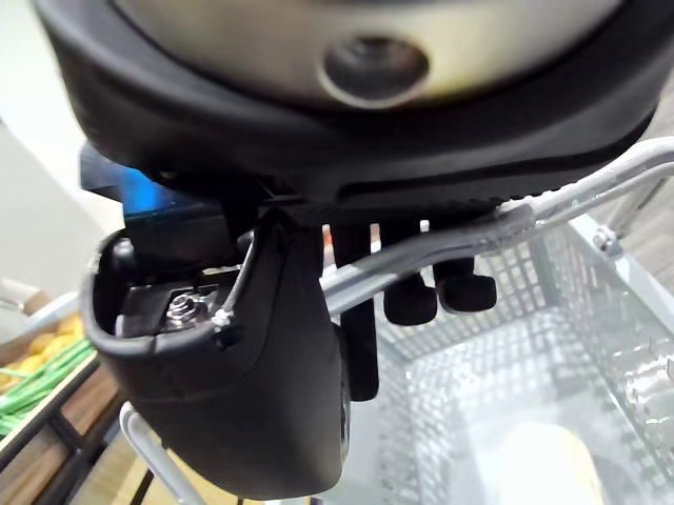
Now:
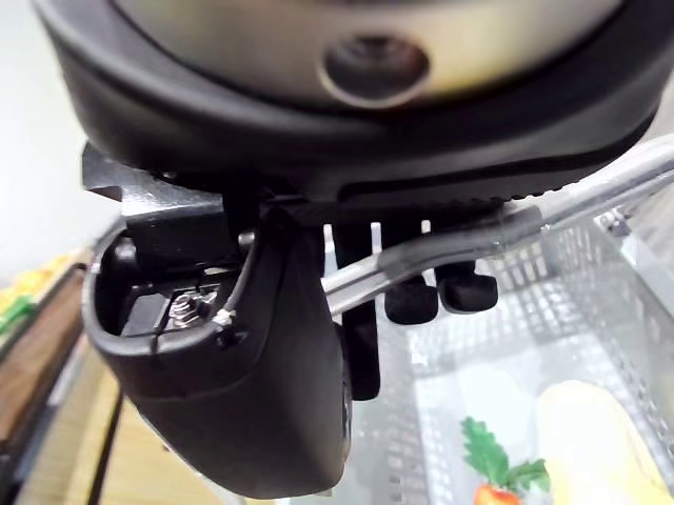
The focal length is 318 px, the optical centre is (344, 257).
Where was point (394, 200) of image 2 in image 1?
on the gripper
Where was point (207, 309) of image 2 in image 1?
on the gripper
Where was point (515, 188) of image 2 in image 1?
on the gripper
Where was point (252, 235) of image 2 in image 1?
on the gripper
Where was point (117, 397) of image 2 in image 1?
hidden
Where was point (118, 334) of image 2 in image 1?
on the gripper
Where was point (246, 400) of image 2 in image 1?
on the gripper
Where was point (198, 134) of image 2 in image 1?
on the gripper
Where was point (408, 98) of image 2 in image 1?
on the gripper
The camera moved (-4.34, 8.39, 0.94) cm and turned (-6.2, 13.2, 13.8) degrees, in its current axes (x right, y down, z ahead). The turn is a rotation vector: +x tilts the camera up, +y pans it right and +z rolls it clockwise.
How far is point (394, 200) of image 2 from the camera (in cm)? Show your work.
In image 1: it moves with the camera, so can't triangulate
Depth ≈ 6.9 cm
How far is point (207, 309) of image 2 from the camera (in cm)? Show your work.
In image 1: it moves with the camera, so can't triangulate
Depth ≈ 5.2 cm
